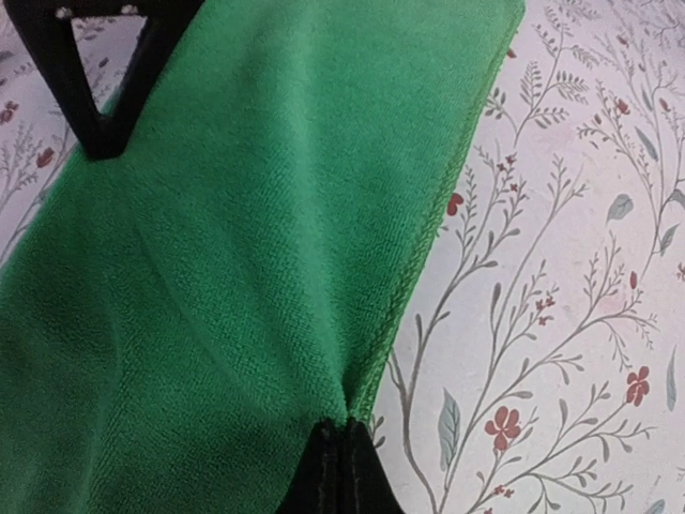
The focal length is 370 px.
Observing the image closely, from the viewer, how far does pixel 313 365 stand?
0.352 feet

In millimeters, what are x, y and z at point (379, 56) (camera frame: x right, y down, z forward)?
(18, -85, 143)

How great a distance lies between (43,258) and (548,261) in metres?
0.20

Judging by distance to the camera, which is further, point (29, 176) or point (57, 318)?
point (29, 176)

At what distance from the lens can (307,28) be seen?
144 mm

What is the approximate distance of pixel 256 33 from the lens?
0.466ft

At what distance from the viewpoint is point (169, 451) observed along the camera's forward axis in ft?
0.32

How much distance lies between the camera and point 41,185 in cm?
12.7

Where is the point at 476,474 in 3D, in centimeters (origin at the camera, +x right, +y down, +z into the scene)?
(4.9, 7.9, 10.7)

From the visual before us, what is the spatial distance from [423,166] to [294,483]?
111mm

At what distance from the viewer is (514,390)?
116mm

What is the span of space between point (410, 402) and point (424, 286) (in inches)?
1.58

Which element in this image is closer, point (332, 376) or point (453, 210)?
point (332, 376)

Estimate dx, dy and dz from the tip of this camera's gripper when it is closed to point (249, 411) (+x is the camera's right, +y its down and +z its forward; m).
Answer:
(-0.028, -0.002, 0.010)

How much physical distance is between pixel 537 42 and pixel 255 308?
204 millimetres

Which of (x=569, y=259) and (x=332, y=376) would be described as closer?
(x=332, y=376)

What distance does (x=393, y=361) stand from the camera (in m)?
0.12

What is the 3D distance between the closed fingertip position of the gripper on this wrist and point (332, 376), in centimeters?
2.0

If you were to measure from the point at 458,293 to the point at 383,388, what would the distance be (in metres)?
0.04

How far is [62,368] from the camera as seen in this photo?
0.10 metres

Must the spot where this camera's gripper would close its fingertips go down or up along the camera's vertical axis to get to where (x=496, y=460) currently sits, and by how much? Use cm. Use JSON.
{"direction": "down", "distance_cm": 2.4}

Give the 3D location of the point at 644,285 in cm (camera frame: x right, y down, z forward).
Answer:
(14.3, 1.6, 12.9)

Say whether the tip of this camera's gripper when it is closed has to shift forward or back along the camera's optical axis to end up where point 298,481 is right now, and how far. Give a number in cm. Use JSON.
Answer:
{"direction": "back", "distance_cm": 3.0}

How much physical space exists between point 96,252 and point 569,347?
183mm

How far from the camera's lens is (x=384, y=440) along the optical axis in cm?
11.0
